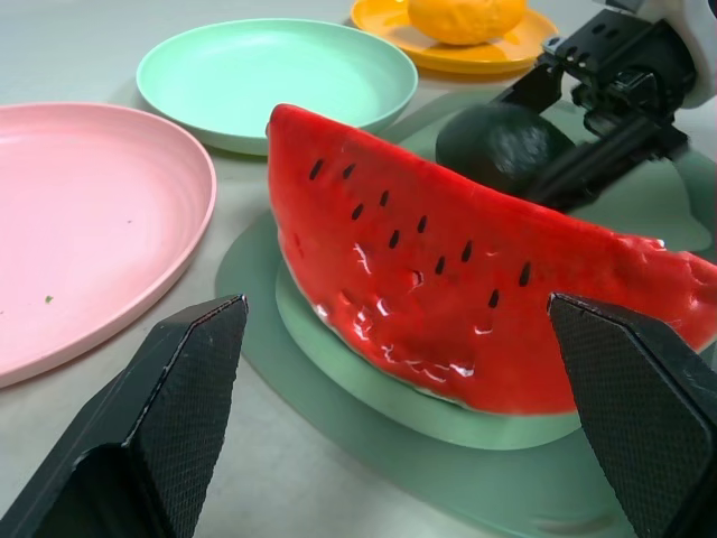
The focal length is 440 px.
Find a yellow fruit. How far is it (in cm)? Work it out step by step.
Position in the image: (449, 21)
Endpoints: (411, 22), (518, 22)
Size in pixels = 518 − 411 = 107 px
Physical size ≈ 9.4 cm
Depth = focal length × physical size / size in pixels = 440 × 9.4 / 107 = 38.7 cm
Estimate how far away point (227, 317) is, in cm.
9.1
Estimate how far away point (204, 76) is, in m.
0.334
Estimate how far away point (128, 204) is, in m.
0.234
